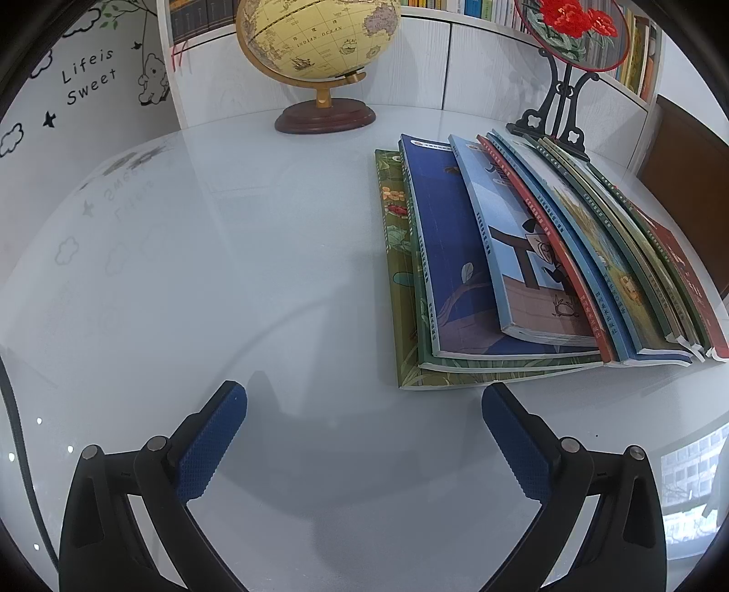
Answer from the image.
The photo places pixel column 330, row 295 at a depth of 0.14 meters.
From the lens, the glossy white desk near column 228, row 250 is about 0.17 meters away.
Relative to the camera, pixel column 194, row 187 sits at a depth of 0.23 meters.
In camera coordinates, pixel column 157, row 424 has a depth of 0.10 meters.
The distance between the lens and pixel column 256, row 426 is 0.10 meters.
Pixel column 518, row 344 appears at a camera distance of 0.11 meters.
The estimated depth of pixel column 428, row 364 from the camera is 0.11 meters.
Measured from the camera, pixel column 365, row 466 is 0.09 meters away.
